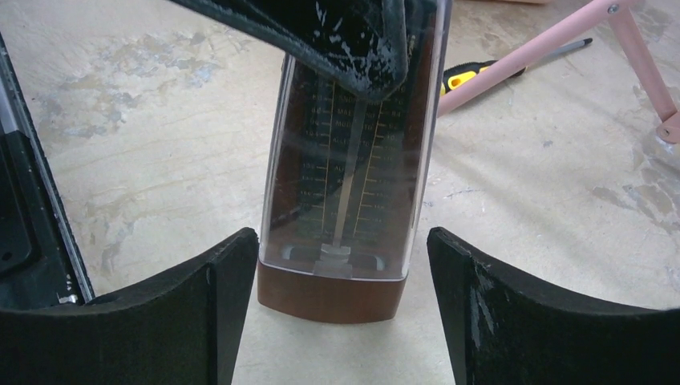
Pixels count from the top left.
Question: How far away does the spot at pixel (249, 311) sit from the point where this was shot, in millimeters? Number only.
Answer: 239

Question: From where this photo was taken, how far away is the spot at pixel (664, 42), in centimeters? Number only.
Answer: 37.0

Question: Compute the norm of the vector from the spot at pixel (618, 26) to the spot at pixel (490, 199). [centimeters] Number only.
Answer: 13.6

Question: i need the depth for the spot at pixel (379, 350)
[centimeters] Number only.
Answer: 22.9

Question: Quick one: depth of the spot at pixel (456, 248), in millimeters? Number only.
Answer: 116

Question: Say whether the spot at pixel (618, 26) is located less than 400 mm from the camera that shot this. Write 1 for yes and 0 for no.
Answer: 1

